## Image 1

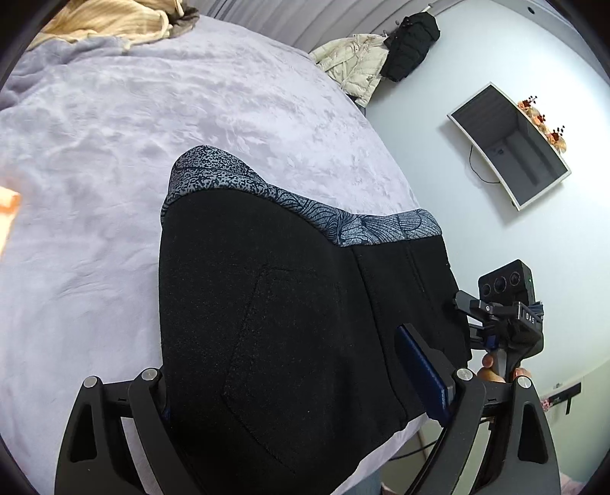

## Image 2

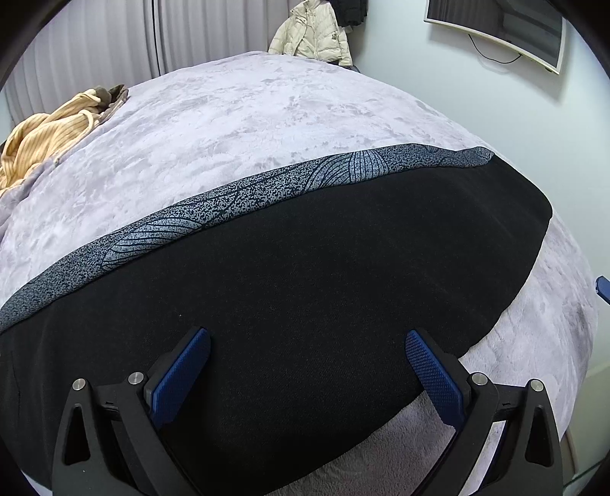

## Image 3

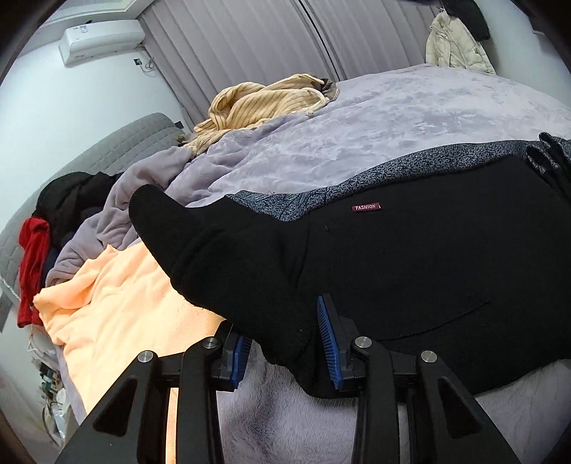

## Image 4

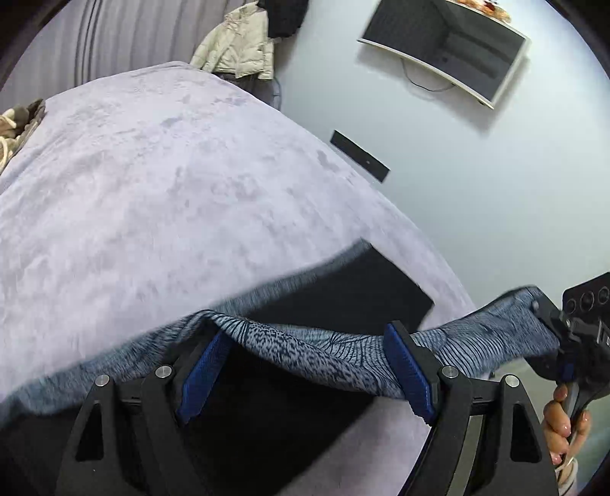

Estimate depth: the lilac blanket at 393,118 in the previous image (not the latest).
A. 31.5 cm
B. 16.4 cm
A
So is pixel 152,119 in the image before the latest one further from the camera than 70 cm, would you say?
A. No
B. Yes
B
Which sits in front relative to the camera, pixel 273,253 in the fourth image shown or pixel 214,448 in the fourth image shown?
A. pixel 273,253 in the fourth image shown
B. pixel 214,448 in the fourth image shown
B
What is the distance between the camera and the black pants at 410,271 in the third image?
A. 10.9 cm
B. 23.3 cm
A
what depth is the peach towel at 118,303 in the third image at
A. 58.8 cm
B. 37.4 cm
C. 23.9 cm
C
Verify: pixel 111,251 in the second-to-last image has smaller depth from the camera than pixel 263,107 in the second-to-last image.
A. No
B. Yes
B
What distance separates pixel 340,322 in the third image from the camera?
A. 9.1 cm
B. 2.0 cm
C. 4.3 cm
A
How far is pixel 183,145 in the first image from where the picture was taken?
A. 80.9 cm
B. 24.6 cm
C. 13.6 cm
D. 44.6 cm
B
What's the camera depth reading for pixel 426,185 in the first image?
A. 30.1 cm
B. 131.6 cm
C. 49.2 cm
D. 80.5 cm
B
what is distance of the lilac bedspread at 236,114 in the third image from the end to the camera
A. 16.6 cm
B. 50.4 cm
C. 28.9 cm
C
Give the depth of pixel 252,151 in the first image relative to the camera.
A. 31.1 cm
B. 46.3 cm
A
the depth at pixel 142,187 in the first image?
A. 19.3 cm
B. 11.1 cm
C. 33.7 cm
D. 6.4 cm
A
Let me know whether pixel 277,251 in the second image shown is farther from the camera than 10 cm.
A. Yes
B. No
A
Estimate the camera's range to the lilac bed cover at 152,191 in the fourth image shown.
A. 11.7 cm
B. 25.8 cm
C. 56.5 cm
B
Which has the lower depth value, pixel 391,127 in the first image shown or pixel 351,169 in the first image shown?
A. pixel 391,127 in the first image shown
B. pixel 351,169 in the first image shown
B
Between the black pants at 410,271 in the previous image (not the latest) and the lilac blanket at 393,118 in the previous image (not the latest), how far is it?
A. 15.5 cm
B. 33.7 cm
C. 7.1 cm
B
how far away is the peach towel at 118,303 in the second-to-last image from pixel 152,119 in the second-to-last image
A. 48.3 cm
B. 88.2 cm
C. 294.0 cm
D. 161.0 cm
D
